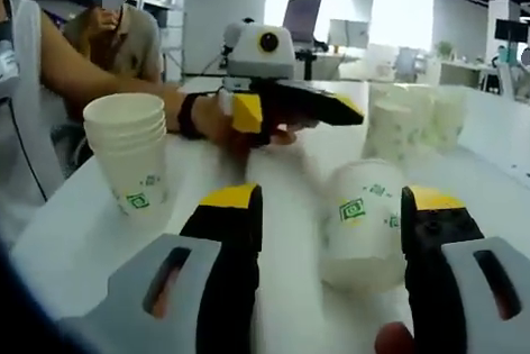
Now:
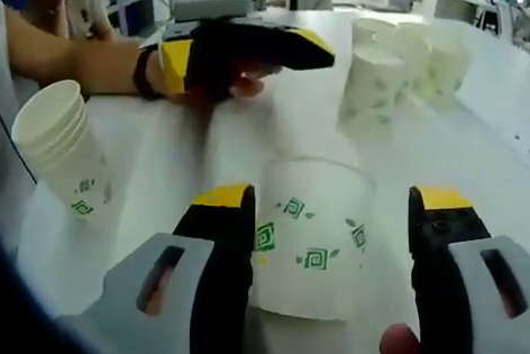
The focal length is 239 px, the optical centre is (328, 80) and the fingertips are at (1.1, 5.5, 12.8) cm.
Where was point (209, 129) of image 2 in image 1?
[247, 168]
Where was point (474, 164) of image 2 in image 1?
[476, 187]
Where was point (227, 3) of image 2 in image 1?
[275, 67]
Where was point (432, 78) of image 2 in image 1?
[436, 125]
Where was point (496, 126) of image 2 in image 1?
[495, 160]
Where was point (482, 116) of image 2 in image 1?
[481, 154]
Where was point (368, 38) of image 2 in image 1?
[384, 96]
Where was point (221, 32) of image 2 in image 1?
[271, 90]
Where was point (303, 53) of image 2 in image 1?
[338, 112]
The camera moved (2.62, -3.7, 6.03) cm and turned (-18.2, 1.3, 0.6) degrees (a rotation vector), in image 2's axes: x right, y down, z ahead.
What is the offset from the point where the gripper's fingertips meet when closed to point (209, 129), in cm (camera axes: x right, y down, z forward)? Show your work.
In image 1: (247, 168)
Lens distortion: significant, but it mostly cancels in the depth
Corrected for the turn = (247, 168) rotated by (18.2, -1.3, -0.6) degrees = (247, 90)
Parallax in y = 90 - 129 = -39 px
Pixels from centre = 90 - 80 = 10 px
Depth = (focal length * move down - pixels from centre * move ahead) / parallax = (239 * (-3.7) - 10 * 6.03) / (-39) = (-884.3 - 60.3) / (-39) = -944.6 / (-39) = 24.2 cm
Right of the camera ≈ -13.5 cm
Down from the camera ≈ 5.6 cm
From the fingertips = (right, down, depth) - fingertips = (-13.5, 5.6, 24.2) - (1.1, 5.5, 12.8) = (-14.6, 0.1, 11.4) cm
Between the fingers? no
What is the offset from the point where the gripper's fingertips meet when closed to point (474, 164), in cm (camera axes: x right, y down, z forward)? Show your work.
In image 1: (476, 187)
Lens distortion: too large to triangulate
Depth ≈ 20.8 cm
Right of the camera ≈ 15.5 cm
Down from the camera ≈ 9.0 cm
From the fingertips = (right, down, depth) - fingertips = (15.5, 9.0, 20.8) - (1.1, 5.5, 12.8) = (14.4, 3.5, 8.0) cm
Between the fingers? no
